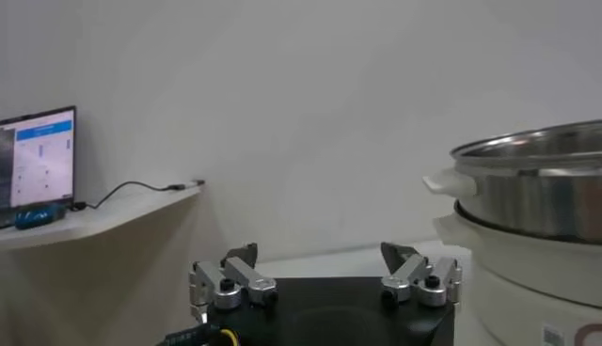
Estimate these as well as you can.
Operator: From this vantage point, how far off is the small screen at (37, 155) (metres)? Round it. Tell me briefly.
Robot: About 0.74 metres.
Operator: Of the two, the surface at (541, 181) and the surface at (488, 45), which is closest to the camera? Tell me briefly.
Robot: The closer one is the surface at (541, 181).
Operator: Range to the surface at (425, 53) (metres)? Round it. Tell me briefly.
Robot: 0.63 metres or so.
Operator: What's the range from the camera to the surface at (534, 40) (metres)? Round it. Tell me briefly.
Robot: Around 0.60 metres.
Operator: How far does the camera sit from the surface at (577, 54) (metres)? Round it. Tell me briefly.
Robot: Approximately 0.60 metres.
